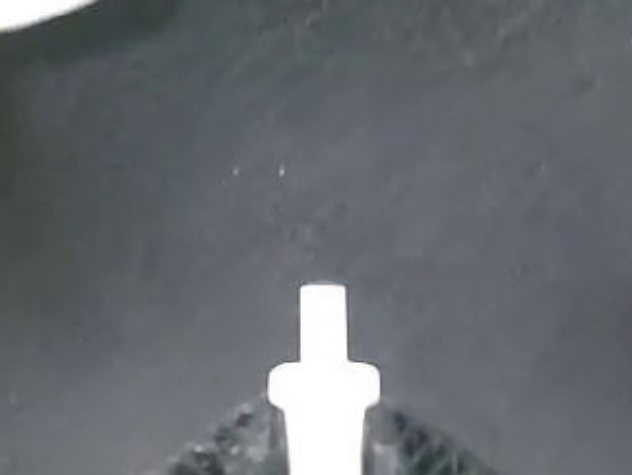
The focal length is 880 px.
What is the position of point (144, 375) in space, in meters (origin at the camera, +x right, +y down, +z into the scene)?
(-0.047, 0.038, 0.242)

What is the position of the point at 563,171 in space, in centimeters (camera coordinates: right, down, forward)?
(6.4, -1.7, 22.7)

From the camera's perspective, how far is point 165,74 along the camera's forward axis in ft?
0.733

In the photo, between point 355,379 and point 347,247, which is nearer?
point 355,379

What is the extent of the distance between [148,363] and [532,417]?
10.8 centimetres

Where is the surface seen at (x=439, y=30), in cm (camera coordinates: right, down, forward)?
(3.0, -5.1, 22.0)

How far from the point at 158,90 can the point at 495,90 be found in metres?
0.084

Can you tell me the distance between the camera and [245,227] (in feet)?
0.761

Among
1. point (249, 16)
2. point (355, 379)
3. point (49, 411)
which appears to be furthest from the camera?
point (49, 411)

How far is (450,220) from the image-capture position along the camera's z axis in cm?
23.1

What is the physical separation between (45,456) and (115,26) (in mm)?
118

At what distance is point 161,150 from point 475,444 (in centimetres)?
11.8

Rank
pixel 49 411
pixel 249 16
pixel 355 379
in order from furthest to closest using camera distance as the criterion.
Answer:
pixel 49 411
pixel 249 16
pixel 355 379

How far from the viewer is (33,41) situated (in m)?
0.222

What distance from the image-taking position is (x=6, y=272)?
235 mm

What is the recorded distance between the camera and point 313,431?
0.406ft

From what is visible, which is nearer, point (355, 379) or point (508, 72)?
point (355, 379)

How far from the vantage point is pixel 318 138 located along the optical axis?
8.90 inches

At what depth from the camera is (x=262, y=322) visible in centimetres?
23.8

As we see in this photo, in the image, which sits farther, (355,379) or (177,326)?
(177,326)

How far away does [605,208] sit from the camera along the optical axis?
0.230 metres

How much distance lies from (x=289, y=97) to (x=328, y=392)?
114mm

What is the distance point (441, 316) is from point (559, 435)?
50mm
